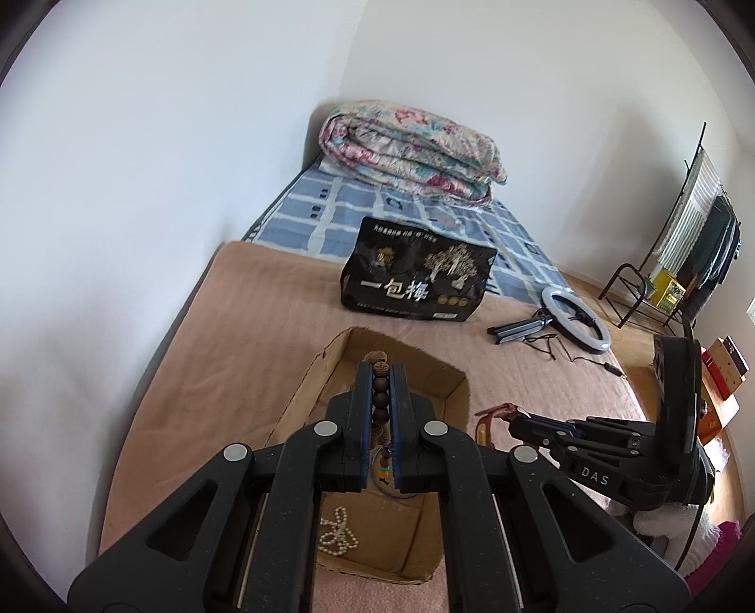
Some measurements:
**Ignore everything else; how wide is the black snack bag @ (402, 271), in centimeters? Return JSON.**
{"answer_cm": 14.8}

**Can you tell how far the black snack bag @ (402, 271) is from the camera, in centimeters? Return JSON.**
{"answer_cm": 44.0}

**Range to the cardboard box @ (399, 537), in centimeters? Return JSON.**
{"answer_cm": 21.8}

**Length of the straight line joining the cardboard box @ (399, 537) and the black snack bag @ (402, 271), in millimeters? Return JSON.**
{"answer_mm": 358}

